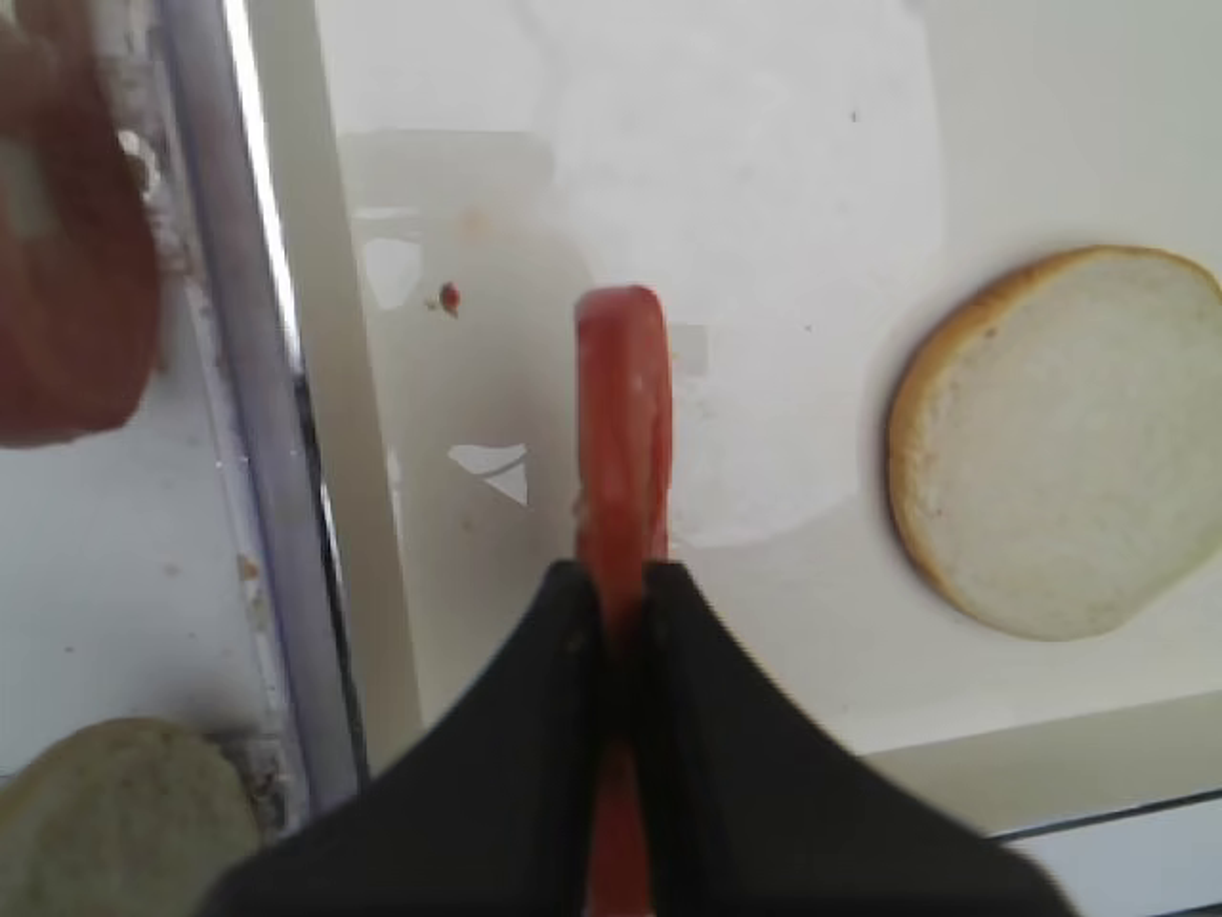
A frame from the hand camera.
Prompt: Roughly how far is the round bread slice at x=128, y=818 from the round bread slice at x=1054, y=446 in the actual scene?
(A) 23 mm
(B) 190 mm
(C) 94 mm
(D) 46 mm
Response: B

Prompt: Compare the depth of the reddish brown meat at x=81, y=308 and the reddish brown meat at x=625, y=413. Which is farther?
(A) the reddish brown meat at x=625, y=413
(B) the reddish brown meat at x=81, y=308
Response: B

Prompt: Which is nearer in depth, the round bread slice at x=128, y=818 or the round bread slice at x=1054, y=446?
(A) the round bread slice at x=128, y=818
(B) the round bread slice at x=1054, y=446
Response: A

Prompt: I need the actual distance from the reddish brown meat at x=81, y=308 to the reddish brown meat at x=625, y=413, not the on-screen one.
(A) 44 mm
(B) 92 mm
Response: B

